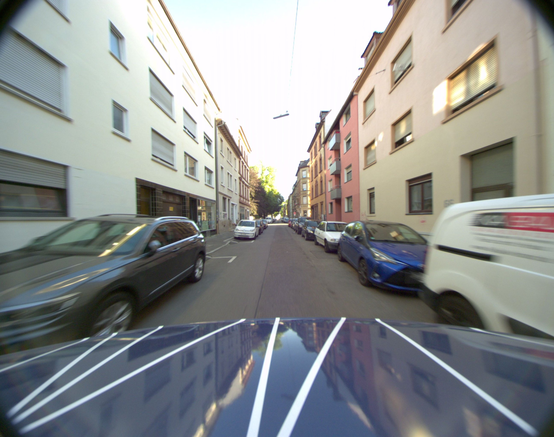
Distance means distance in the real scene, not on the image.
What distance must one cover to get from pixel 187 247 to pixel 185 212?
8.41 meters

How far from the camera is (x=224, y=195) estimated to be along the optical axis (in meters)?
20.2

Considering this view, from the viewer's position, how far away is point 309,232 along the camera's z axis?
43.1 feet

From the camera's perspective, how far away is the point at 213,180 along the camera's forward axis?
17.3m

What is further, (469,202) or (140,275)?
(469,202)

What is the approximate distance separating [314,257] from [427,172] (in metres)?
5.79

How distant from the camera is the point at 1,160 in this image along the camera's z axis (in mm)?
4116

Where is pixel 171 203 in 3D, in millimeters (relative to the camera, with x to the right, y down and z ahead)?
(-5887, -959, 10735)

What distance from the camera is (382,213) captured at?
11719 mm

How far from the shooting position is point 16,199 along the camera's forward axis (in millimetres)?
4470

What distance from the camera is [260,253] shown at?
371 inches

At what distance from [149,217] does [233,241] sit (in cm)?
595

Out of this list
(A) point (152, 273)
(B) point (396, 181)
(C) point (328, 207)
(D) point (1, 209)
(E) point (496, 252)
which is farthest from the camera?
(C) point (328, 207)

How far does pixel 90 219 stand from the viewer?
592cm

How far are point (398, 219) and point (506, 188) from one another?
456cm

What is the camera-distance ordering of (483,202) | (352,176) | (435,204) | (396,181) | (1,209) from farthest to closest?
(352,176), (396,181), (435,204), (483,202), (1,209)

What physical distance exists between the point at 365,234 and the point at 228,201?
18.8 meters

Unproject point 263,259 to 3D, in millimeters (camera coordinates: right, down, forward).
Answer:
(-578, 1589, 7919)

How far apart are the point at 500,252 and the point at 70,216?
8.59 metres

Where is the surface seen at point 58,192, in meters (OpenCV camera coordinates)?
(-5.81, -0.74, 5.14)

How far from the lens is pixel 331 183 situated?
77.5 ft

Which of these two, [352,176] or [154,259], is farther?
[352,176]

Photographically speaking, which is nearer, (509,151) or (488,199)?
(509,151)
